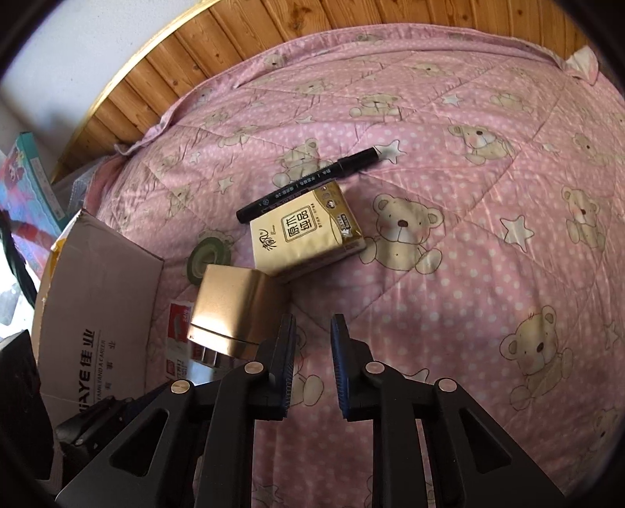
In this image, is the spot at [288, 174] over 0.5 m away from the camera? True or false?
false
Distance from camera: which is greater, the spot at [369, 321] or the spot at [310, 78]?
the spot at [310, 78]
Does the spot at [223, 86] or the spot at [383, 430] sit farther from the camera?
the spot at [223, 86]
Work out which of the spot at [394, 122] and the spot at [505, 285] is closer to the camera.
the spot at [505, 285]
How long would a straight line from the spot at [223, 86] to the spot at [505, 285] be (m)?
0.544 m
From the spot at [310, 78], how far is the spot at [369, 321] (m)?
0.369 m
